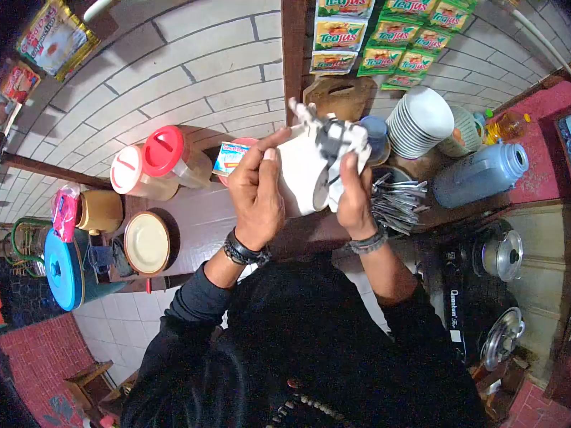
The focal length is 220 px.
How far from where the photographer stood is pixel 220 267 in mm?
294

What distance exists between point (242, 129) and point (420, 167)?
581mm

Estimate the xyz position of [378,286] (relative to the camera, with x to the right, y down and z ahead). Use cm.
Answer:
(15.7, 12.4, 33.5)

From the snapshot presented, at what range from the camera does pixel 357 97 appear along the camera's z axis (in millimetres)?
455

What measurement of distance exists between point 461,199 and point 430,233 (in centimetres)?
18.4

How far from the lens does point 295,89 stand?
0.406 metres

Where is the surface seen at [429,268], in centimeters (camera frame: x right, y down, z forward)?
(57.0, 21.3, 71.6)

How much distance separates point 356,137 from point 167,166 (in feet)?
1.357

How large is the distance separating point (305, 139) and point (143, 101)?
367 mm

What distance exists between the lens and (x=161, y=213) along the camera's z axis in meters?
0.617

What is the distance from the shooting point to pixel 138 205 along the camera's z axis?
673mm

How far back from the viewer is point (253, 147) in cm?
25.1

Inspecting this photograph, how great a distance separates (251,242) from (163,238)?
472mm

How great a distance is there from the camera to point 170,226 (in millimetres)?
619

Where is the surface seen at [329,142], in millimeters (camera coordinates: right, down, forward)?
(51, -85, 246)

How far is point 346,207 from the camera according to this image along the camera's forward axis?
277 millimetres

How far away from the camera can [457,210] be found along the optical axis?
0.606 meters
